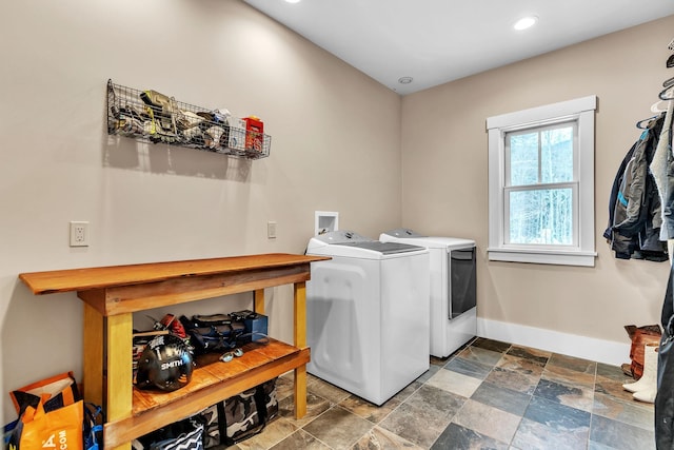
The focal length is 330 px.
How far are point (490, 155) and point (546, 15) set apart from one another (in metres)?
1.12

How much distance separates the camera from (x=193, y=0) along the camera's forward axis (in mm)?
1936

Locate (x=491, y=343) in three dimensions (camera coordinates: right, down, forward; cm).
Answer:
(142, 108, 304)

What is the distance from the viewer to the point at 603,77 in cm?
257

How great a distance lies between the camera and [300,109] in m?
2.57

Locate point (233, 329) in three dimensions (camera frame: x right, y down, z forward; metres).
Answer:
(-0.58, 0.58, 1.84)

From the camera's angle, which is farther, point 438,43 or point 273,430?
point 438,43

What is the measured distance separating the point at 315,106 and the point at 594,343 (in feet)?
9.58

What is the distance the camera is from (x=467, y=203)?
10.7ft

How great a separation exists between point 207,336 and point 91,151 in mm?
1069

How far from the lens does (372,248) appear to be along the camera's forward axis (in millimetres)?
2162

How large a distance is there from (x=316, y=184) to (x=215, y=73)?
3.49 ft

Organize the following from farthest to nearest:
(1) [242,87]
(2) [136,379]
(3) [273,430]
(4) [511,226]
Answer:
(4) [511,226] → (1) [242,87] → (3) [273,430] → (2) [136,379]

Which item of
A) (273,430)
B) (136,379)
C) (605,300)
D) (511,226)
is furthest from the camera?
(511,226)

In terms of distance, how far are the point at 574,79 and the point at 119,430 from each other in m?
3.65

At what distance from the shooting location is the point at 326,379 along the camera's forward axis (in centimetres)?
230

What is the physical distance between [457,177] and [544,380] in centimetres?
187

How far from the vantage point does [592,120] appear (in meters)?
2.60

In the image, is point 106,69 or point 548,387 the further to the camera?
point 548,387

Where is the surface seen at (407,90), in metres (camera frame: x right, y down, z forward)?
(0.75, -1.45, 3.57)

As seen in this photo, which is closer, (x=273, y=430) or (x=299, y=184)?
(x=273, y=430)

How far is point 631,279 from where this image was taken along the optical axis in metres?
2.49

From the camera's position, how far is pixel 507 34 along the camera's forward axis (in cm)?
255
